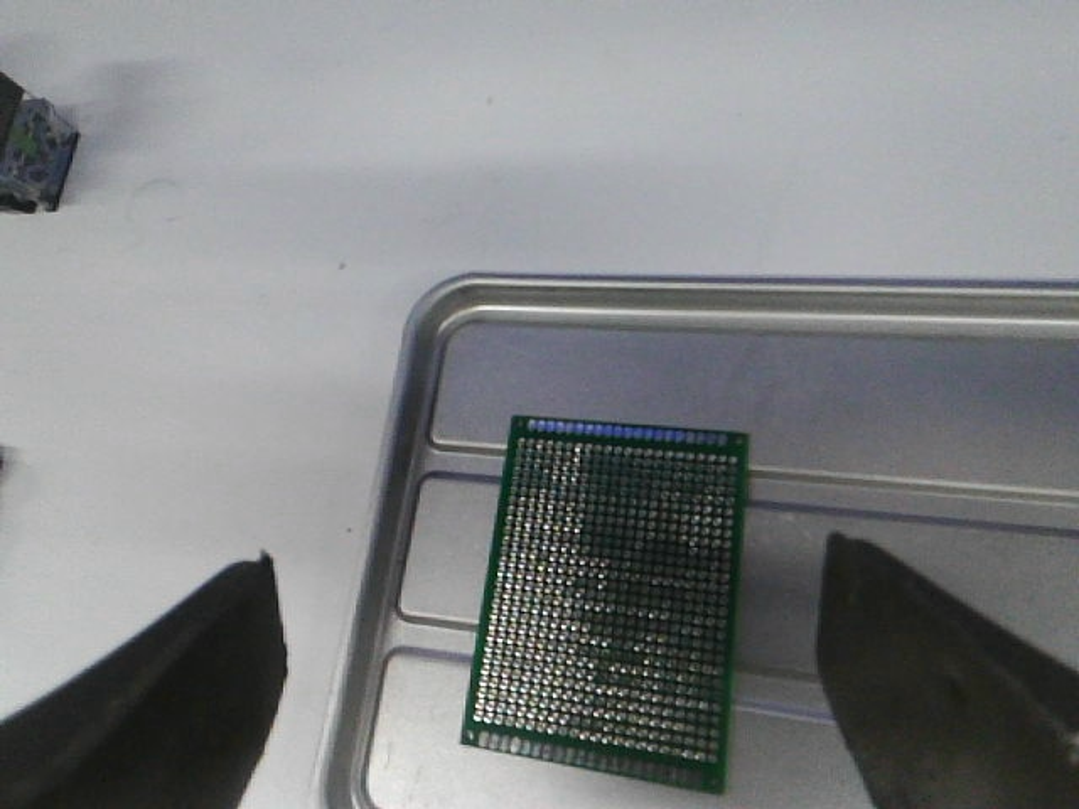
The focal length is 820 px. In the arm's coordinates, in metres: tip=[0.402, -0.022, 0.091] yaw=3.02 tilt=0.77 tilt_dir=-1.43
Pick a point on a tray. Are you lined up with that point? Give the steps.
Tray: pixel (407, 506)
Spot straight below the gripper: (633, 646)
Error right in the image ≈ -0.056 m
Error up in the image ≈ 0.036 m
Image right, in the arm's axes = (cos(yaw), sin(yaw)) = (cos(3.02), sin(3.02)) = (-0.993, 0.121)
Image up, in the arm's axes = (-sin(yaw), cos(yaw)) = (-0.121, -0.993)
Move = error right * image right + error up * image up = -0.056 * (-0.993, 0.121) + 0.036 * (-0.121, -0.993) = (0.051, -0.043) m
Target = tip + move = (0.402, -0.022) + (0.051, -0.043) = (0.453, -0.065) m
Length of the move = sqrt(0.051^2 + (-0.043)^2) = 0.067 m
Lined up (within 0.02 m)? 0.067 >= 0.02, so no
